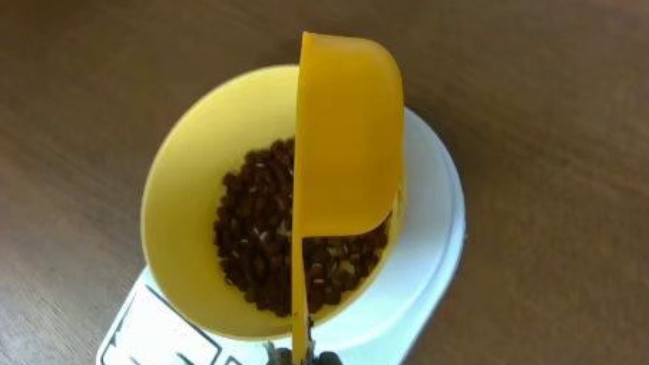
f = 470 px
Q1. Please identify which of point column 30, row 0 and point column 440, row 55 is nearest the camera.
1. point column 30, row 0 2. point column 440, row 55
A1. 2

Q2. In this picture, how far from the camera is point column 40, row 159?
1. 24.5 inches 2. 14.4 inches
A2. 2

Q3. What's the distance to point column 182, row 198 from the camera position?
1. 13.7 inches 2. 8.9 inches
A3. 2

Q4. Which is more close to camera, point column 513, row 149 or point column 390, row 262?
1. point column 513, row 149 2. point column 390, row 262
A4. 2

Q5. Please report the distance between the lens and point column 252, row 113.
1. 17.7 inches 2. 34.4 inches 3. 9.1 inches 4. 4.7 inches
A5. 3

